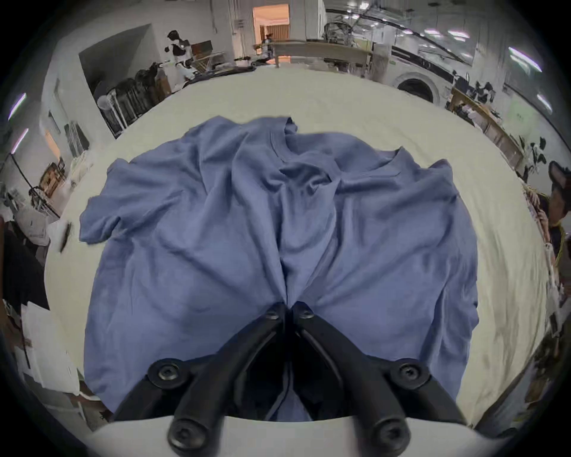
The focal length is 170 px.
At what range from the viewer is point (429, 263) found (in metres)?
0.151

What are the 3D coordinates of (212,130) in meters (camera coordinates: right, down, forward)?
(-0.107, -0.144, 0.207)

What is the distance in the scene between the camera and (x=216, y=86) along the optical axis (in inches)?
15.77

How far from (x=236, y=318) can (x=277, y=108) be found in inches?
12.92

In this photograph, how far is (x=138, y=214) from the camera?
16.7cm

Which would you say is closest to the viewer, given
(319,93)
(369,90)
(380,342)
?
(380,342)

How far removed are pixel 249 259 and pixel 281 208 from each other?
59 mm

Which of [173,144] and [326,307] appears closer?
[326,307]

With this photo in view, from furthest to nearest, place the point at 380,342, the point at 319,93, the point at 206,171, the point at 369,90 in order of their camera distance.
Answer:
1. the point at 369,90
2. the point at 319,93
3. the point at 206,171
4. the point at 380,342

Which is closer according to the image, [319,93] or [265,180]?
[265,180]

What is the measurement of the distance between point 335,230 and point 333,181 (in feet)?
0.180

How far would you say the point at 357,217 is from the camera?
0.171 meters

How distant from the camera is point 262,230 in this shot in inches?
6.10

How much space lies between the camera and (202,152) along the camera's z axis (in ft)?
0.626

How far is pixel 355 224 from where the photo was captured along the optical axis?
168mm

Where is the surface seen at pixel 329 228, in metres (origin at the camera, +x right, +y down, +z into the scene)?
(0.041, -0.001, 0.158)

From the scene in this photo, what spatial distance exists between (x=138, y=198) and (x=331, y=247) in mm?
258

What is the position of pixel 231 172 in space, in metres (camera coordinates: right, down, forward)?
(-0.061, -0.064, 0.179)

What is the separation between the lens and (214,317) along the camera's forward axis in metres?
0.136

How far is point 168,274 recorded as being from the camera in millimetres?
148

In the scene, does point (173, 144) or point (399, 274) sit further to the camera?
point (173, 144)

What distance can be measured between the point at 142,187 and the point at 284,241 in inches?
8.74

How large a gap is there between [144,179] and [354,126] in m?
0.338
